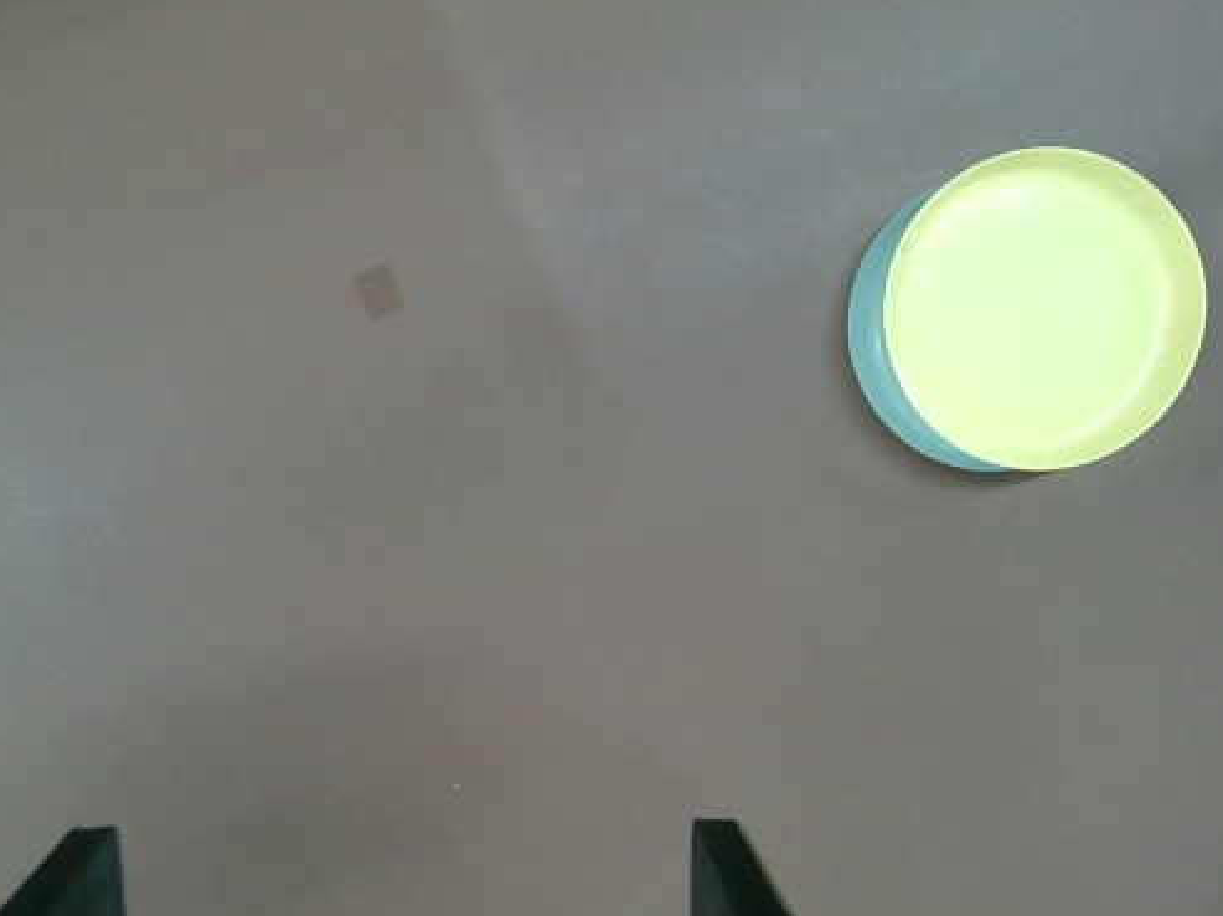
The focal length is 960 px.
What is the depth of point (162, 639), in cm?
61.6
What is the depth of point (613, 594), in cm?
60.3
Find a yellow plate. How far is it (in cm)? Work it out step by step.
Location: (1045, 299)
Edges: (884, 309), (1204, 309)
Size in pixels = 1204 - 884 = 320 px
Real size ≈ 17.9 cm
Distance = focal length × real size / size in pixels = 960 × 17.9 / 320 = 53.7 cm
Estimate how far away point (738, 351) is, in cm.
59.2
